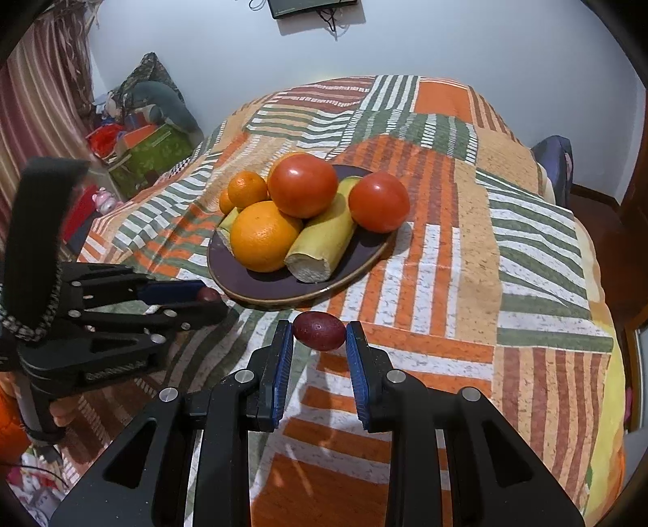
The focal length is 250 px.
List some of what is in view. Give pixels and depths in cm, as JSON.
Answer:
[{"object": "plate", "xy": [283, 290], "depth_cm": 18.9}]

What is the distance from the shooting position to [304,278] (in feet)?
0.617

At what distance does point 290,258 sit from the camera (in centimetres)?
17.6

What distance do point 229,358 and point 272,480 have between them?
0.092 m

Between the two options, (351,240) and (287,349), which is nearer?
(287,349)

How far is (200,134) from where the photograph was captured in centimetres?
135.3

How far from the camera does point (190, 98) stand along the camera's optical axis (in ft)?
3.761

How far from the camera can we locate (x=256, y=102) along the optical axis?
45.8 cm

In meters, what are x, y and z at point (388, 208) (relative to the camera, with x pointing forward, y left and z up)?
(0.163, -0.049, 0.042)

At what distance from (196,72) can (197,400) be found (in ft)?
5.412

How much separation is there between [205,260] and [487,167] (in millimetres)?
393

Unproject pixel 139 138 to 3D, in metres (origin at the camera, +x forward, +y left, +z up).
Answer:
(1.026, 1.019, 0.750)

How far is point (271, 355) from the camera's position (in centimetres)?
9.0

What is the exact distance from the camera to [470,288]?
14.9cm

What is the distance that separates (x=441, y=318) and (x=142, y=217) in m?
0.433

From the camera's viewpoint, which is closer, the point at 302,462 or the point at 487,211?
the point at 302,462

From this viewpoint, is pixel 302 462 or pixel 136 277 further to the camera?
pixel 136 277

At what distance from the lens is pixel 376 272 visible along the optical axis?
17.6 centimetres
